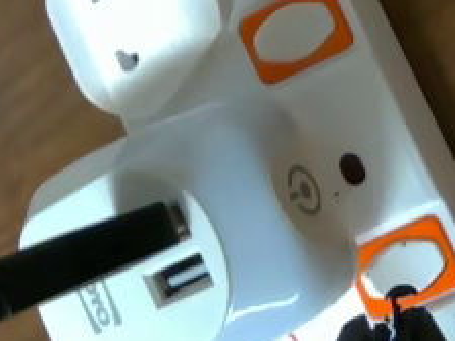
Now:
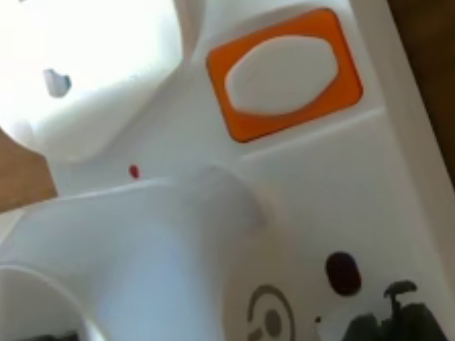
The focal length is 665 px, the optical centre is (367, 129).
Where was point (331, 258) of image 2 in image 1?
[342, 158]
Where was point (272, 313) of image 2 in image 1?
[304, 183]
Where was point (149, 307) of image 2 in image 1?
[223, 178]
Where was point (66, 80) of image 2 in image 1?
[134, 57]
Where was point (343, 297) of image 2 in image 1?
[353, 185]
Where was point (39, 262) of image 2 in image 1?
[145, 162]
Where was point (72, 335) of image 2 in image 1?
[174, 203]
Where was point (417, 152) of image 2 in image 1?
[398, 79]
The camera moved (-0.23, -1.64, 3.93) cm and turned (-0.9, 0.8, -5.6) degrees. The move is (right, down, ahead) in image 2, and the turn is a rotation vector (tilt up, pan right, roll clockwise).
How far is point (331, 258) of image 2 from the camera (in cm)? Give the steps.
In image 1: (342, 158)
Lens distortion: small
With the camera's turn undone = (342, 158) rotated by (0.9, -0.8, 5.6) degrees = (331, 145)
Shift in y = 145 - 258 = -113 px
Pixels from centre = 145 - 129 = 16 px
Depth = (focal length * move down - pixels from centre * move ahead) / shift = (665 * (-1.64) - 16 * 3.93) / (-113) = (-1090.6 - 62.88) / (-113) = -1153.48 / (-113) = 10.2 cm
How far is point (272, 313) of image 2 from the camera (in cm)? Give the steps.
In image 1: (304, 183)
Lens distortion: small
With the camera's turn undone = (304, 183) rotated by (0.9, -0.8, 5.6) degrees = (290, 166)
Shift in y = 166 - 313 = -147 px
Pixels from centre = 166 - 129 = 37 px
Depth = (focal length * move down - pixels from centre * move ahead) / shift = (665 * (-1.64) - 37 * 3.93) / (-147) = (-1090.6 - 145.41) / (-147) = -1236.01 / (-147) = 8.4 cm
